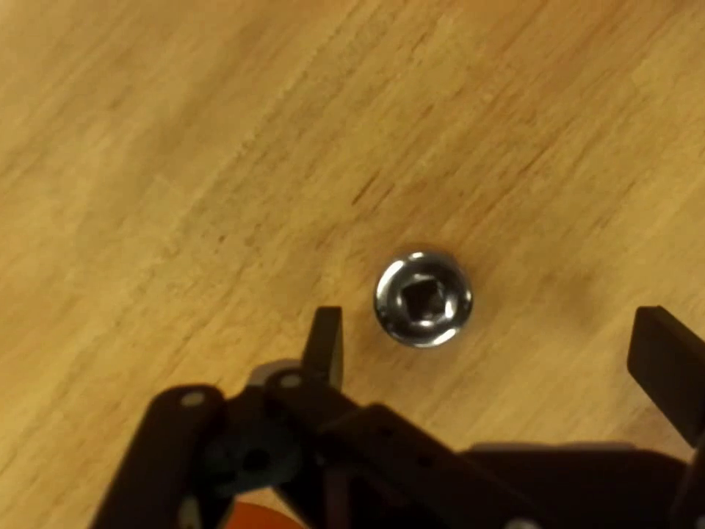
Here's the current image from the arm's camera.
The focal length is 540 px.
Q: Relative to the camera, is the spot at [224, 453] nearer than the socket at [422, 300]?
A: yes
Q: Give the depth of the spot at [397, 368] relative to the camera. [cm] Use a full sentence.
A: The distance from the camera to the spot at [397, 368] is 17.2 cm.
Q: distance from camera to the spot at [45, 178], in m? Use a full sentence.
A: The spot at [45, 178] appears at a camera distance of 0.176 m.
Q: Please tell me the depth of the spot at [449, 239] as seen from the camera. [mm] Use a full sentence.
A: In this image, the depth of the spot at [449, 239] is roughly 166 mm.
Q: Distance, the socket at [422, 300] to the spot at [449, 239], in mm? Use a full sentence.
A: A straight line from the socket at [422, 300] to the spot at [449, 239] would be 21 mm long.
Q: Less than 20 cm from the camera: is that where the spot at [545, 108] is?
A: yes
